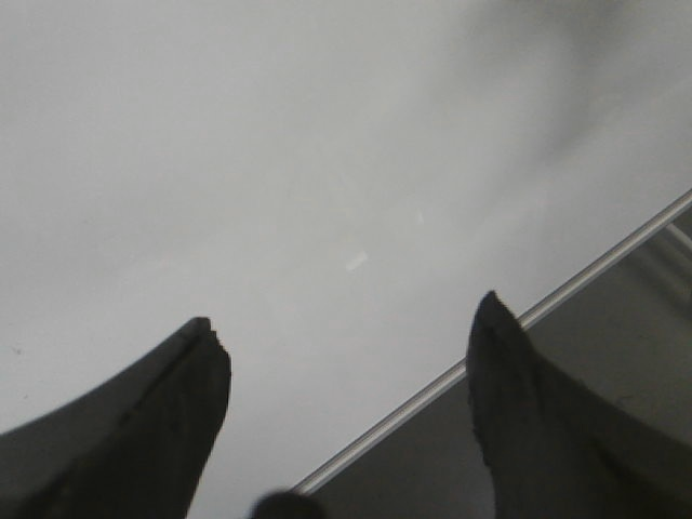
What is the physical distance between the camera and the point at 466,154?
0.366m

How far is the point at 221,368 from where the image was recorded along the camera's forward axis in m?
0.115

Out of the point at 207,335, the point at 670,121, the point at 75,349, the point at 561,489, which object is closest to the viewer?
the point at 561,489

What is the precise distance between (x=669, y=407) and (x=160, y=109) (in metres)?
1.120

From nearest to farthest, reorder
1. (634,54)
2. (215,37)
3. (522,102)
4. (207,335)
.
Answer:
(207,335), (215,37), (522,102), (634,54)

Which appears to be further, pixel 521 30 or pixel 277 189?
pixel 521 30

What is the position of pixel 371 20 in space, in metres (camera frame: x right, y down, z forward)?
(0.014, -0.121, 0.299)

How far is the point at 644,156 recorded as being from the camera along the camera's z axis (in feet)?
1.472

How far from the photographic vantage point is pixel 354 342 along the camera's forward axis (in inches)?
15.27

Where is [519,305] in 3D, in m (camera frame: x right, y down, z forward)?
(0.147, 0.060, 0.454)

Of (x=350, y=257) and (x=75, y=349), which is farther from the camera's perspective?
(x=350, y=257)

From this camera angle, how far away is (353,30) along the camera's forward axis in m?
0.297

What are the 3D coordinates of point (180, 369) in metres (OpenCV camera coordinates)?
(-0.029, 0.024, 0.094)

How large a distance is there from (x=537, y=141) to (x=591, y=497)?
35.4 centimetres

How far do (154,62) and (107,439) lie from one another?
0.748 ft

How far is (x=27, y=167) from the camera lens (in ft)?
0.831

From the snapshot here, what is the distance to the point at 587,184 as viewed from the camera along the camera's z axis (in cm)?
43.1

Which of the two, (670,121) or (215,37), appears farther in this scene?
(670,121)

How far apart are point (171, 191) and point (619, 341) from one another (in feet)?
3.523

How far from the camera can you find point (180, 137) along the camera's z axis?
0.278 meters

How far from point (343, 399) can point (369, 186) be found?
0.560ft

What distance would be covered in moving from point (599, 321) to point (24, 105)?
1140 millimetres

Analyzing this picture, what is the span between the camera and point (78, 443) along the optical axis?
6.9 cm
